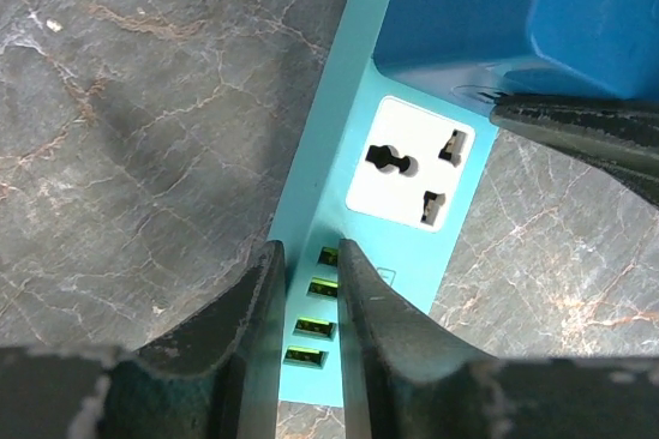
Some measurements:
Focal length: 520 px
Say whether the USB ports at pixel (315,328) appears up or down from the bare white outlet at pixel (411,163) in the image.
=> down
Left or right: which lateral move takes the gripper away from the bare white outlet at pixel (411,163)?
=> left
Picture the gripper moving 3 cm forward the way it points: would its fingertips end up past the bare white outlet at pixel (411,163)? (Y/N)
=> Y
